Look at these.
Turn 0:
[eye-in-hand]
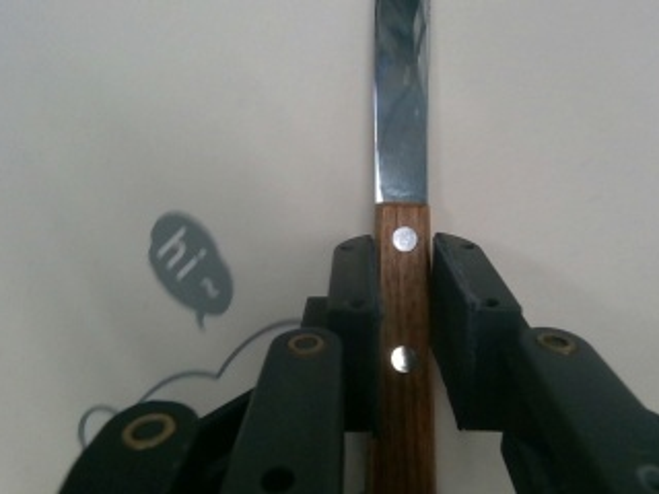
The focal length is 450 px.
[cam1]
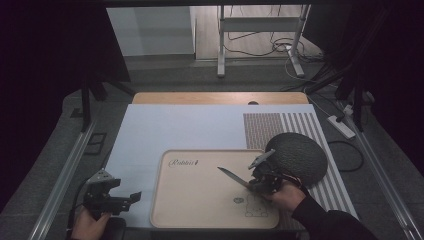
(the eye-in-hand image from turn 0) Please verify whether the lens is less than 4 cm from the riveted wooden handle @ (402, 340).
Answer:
No.
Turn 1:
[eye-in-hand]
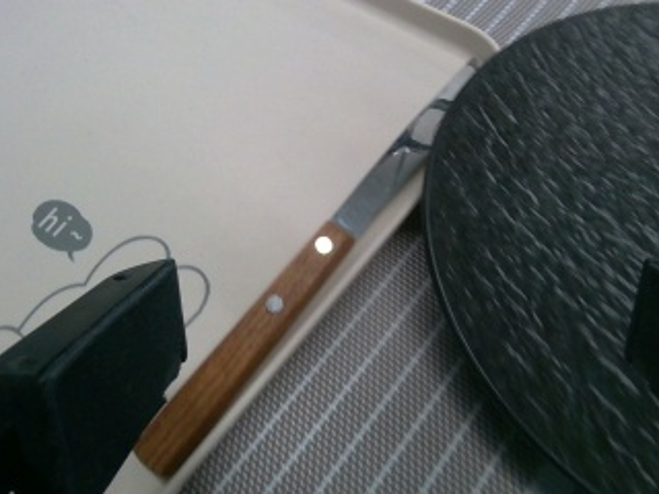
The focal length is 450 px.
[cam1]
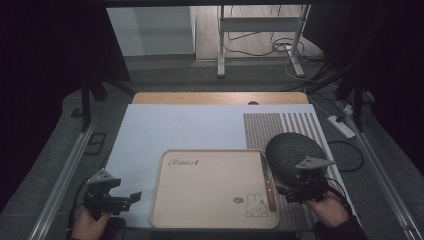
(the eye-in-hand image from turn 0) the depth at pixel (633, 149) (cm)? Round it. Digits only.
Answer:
11
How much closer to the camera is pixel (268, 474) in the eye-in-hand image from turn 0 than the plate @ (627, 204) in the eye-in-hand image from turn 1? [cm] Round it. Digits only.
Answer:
11
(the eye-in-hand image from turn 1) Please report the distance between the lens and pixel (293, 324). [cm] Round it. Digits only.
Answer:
16
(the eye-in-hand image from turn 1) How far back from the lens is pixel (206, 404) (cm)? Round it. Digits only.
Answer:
15
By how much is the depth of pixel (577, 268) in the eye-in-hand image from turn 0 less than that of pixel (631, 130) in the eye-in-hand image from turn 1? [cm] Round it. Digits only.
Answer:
6
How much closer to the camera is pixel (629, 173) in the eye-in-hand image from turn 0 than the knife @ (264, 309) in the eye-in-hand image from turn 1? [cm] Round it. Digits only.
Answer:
5
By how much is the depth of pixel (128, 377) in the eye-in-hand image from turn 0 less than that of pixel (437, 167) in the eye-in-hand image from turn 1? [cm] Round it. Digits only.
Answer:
3
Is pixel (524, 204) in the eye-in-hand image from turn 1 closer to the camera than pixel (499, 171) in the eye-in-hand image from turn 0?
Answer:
No.
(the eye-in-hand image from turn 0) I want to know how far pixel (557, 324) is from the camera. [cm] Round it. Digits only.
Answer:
11
